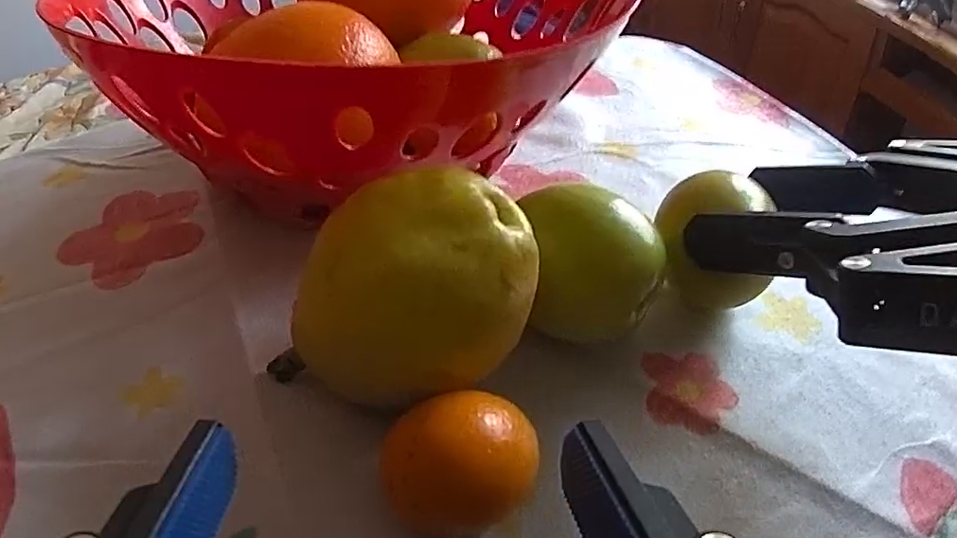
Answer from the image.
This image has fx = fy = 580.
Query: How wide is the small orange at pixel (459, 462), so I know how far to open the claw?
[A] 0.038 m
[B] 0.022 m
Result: A
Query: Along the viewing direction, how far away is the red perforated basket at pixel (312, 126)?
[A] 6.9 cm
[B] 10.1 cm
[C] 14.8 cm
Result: C
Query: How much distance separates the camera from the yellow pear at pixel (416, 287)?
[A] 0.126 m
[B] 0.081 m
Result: A
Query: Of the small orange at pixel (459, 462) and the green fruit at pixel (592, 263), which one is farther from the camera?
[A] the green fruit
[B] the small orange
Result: A
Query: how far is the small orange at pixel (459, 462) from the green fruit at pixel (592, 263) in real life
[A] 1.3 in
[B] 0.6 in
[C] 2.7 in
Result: C
